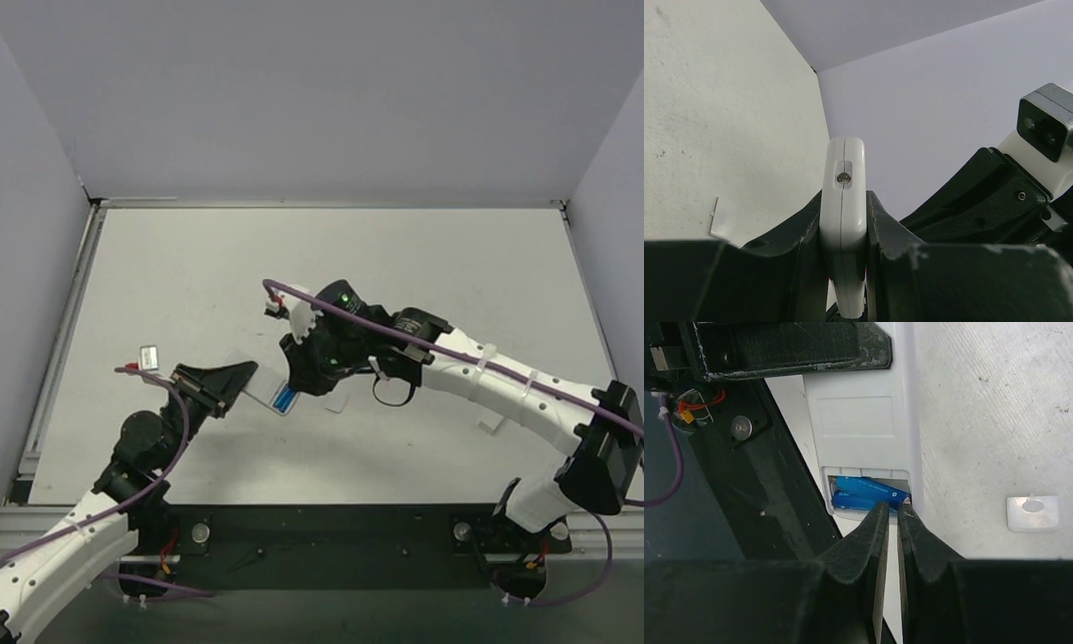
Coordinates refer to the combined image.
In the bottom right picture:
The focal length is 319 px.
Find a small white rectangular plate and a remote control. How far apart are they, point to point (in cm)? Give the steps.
Small white rectangular plate: at (1032, 512), depth ≈ 30.7 cm
Remote control: at (859, 426), depth ≈ 14.6 cm
Difference in the image plane ≈ 16.0 cm
Depth difference = 30.7 - 14.6 = 16.1 cm
Straight-line distance = √(difference in the image plane² + depth difference²) = √(16.0² + 16.1²) = 22.7 cm
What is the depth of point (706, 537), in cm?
41.7
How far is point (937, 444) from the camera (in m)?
0.327
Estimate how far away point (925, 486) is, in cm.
33.4
